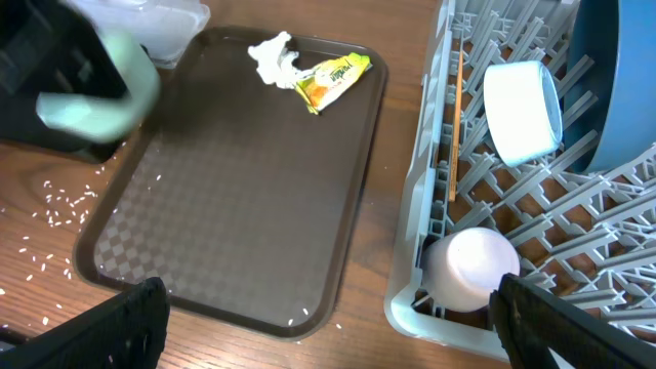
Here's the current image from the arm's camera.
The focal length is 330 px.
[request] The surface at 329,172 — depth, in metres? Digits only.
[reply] 0.415
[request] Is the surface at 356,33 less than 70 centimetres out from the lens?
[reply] Yes
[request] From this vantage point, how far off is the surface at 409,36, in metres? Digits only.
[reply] 0.517
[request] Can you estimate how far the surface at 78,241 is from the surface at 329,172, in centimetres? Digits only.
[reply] 30.0
